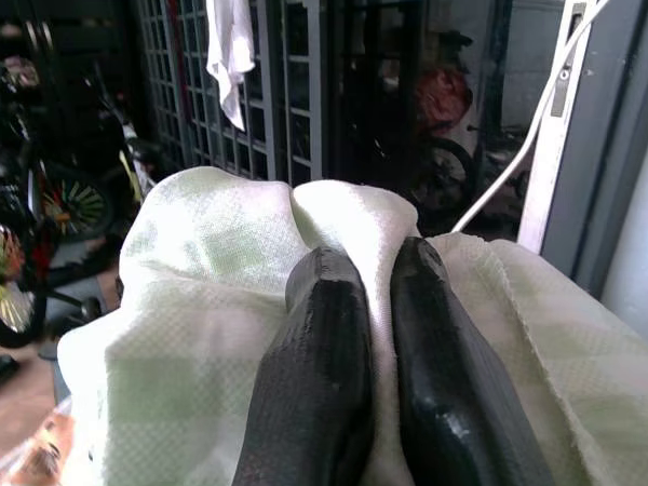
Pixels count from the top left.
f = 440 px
is the pale green garment at (x=202, y=261) closer than 5 cm to the camera
Answer yes or no. no
What's the depth to the surface at (x=326, y=55)? 97.9 cm
Please report how much more distance separates the camera from the surface at (x=618, y=256) than from the surface at (x=575, y=314). 46.4 cm
How much distance separates the camera from the surface at (x=574, y=467)? 6.7 cm
Could you work out the distance between the pale green garment at (x=202, y=261) and the surface at (x=326, y=55)? 97.4 cm
